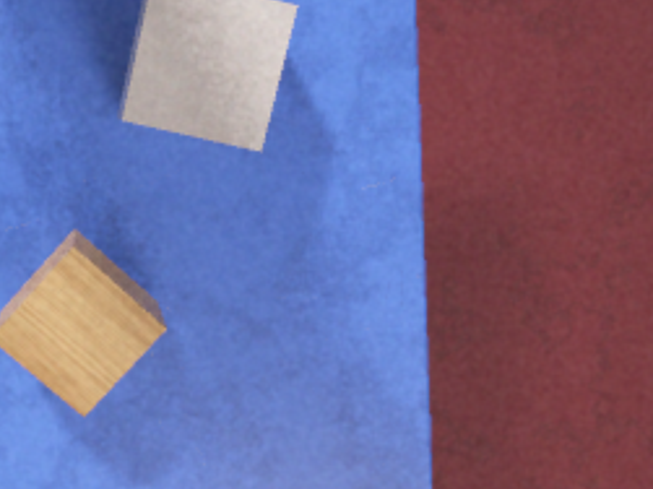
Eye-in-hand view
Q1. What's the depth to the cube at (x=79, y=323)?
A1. Approximately 14.5in.

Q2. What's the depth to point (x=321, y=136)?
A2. Approximately 17.2in.

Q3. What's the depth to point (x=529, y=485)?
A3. Approximately 60.6in.

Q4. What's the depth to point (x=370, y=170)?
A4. Approximately 17.5in.

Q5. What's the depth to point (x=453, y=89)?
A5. Approximately 55.0in.

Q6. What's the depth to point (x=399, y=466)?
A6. Approximately 18.7in.

